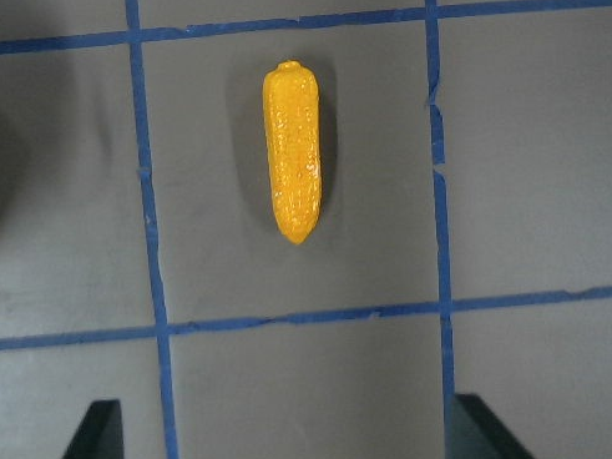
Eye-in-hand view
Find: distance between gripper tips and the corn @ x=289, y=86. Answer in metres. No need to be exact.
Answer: That's about 0.30m.
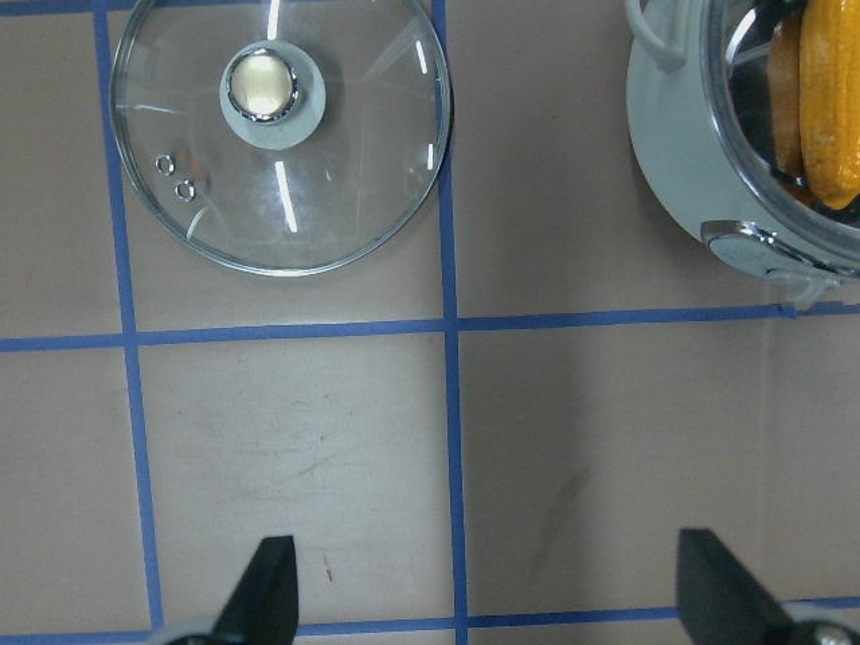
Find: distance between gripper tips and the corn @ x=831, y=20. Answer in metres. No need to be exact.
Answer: That's about 0.39m.
